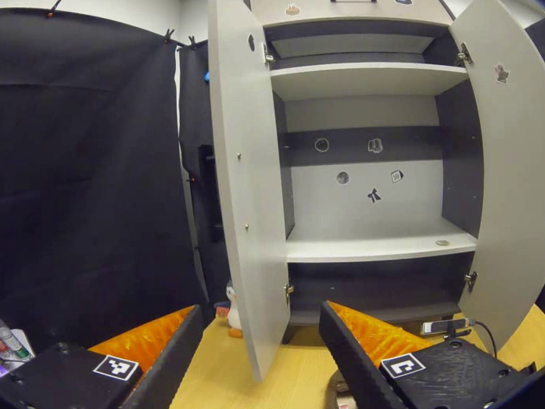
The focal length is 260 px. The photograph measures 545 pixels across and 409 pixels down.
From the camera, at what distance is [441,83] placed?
448 mm

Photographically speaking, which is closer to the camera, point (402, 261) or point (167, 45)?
point (402, 261)

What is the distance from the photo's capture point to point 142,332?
4.02 inches

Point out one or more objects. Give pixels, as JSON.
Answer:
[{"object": "shoe", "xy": [341, 407]}]

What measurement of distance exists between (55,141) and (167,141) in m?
0.51

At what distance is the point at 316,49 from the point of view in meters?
0.60

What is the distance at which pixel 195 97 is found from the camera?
1.03 m

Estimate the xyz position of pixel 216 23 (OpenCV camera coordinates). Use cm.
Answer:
(-6.7, -25.1, 22.2)

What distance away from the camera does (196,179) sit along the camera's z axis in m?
1.13

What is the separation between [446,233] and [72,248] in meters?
1.12

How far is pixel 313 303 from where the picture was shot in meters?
0.60

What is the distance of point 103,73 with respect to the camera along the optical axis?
64.8 centimetres

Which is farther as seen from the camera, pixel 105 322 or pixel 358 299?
pixel 105 322

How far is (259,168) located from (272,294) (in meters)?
0.24

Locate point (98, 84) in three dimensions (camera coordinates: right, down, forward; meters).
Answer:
(-0.632, -0.492, 0.642)

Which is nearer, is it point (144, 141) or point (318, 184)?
point (318, 184)

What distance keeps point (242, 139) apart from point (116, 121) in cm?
75.0

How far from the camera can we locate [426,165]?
0.66 m
